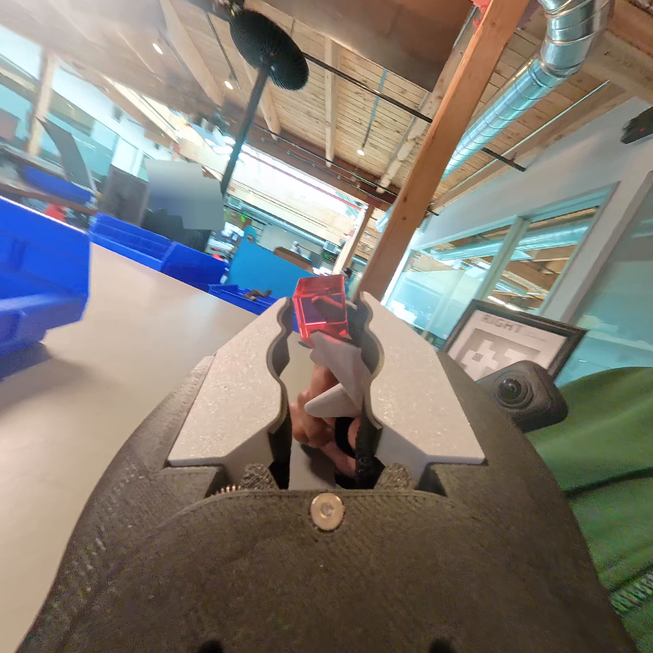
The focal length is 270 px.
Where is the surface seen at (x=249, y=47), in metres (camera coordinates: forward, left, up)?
(1.336, 0.376, 1.361)

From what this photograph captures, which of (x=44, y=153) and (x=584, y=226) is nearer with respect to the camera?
(x=584, y=226)

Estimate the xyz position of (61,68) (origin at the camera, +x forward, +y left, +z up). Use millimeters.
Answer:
(4385, 4243, 4129)

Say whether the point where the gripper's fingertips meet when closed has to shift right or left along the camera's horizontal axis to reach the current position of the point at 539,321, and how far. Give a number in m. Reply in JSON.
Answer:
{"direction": "right", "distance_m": 0.454}

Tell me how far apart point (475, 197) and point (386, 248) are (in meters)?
3.21

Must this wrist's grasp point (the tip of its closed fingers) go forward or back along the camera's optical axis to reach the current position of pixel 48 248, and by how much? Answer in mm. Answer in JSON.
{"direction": "forward", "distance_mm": 77}

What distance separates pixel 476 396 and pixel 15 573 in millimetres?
185

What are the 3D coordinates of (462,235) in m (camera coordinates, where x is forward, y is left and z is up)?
(3.980, -1.969, 1.322)

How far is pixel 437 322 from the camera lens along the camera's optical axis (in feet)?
12.95

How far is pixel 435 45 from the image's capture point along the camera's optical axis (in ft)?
5.63

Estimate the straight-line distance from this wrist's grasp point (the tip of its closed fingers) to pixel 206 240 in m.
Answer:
1.61

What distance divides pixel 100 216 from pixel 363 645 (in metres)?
0.89

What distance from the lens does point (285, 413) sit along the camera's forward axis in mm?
74

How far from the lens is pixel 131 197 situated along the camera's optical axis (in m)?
1.78

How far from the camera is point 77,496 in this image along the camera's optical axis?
142mm

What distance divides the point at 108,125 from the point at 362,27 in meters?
5.43

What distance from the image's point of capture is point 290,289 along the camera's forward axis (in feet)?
2.99

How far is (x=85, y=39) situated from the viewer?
4.33 m

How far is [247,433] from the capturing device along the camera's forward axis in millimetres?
68

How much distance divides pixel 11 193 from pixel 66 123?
4.57 m

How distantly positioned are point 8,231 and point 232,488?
30.6cm

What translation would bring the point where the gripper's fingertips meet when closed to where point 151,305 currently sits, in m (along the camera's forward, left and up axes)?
(0.274, 0.273, 0.015)

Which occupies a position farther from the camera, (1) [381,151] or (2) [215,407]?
(1) [381,151]

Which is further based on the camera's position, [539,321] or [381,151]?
[381,151]

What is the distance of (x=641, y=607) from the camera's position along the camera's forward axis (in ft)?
0.43

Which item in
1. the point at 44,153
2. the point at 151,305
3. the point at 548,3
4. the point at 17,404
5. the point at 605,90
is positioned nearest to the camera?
the point at 17,404

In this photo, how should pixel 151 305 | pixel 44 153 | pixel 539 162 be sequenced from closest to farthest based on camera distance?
pixel 151 305 < pixel 539 162 < pixel 44 153
